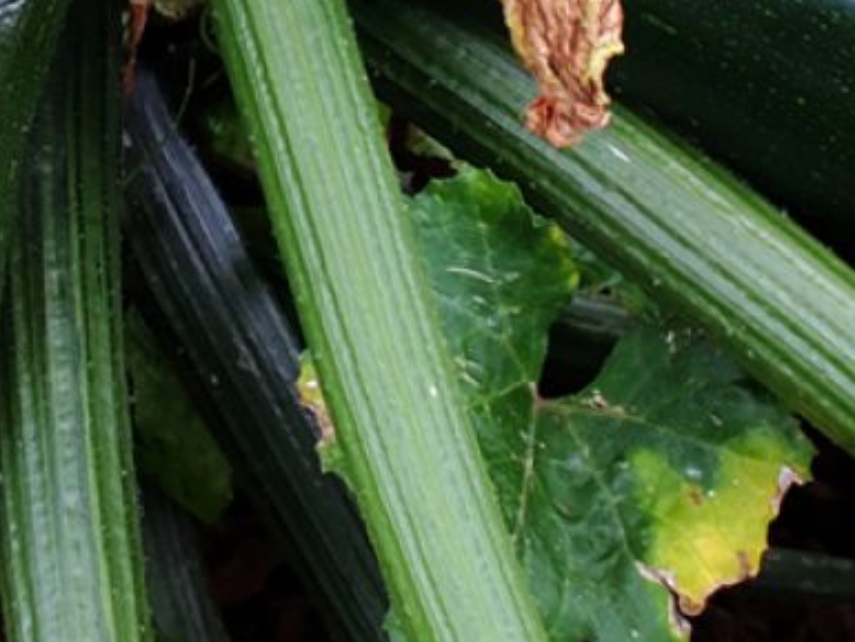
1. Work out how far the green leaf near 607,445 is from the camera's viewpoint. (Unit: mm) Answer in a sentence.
From the lens, the green leaf near 607,445 is about 880mm away.
